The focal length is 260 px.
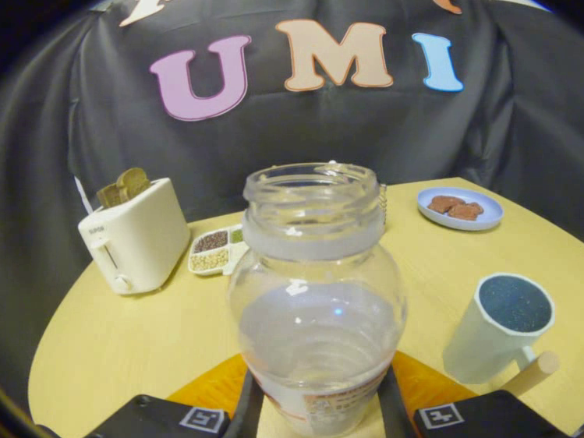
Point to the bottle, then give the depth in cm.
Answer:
(319, 302), 7.1 cm

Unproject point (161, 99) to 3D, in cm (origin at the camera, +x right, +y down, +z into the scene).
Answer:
(-39.9, -42.0, 60.6)

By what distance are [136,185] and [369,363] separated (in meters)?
0.481

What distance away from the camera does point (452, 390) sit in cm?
6.6

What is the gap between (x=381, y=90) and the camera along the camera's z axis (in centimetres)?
66.0

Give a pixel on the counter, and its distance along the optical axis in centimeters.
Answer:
(130,340), 27.1 centimeters

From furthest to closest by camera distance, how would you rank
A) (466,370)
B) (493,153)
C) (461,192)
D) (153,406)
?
1. (493,153)
2. (461,192)
3. (466,370)
4. (153,406)

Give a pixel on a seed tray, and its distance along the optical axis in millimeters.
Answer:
(215, 251), 444 millimeters

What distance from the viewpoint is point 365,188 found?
7.0 cm

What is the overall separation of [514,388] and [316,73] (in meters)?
0.829

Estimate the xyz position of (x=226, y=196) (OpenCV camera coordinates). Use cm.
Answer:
(-20.1, -8.4, 76.3)

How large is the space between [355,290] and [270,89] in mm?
726

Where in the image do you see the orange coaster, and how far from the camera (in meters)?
(209,388), 0.085 meters

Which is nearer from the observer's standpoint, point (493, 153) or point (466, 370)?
point (466, 370)

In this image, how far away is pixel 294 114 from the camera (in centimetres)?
67.9

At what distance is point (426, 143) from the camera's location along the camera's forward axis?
2.379 feet

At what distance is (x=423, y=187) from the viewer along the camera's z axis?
661 mm

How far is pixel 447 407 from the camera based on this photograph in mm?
51

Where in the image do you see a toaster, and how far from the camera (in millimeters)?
(135,236), 335 millimeters

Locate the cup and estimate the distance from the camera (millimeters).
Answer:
(489,333), 121 millimeters

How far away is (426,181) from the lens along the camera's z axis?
2.306ft

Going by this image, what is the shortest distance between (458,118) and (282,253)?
3.073ft

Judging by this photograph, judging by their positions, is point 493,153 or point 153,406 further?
point 493,153
